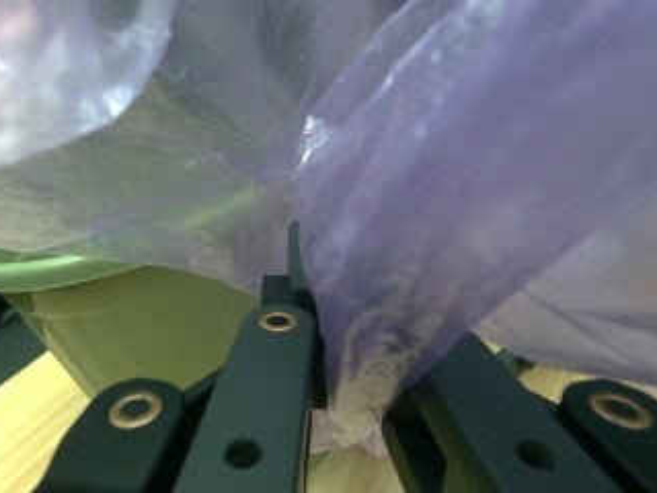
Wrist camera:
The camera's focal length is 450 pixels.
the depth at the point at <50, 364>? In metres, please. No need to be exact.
I'd say 0.45 metres.
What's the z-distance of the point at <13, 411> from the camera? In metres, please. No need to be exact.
Its depth is about 0.39 metres.
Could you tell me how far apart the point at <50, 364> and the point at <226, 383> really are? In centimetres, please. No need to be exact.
Around 49 centimetres, point to point.
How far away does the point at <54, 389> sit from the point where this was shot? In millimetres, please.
414 millimetres or so.
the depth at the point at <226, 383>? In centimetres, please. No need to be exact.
Its depth is about 6 centimetres.
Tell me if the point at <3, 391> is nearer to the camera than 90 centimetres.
Yes
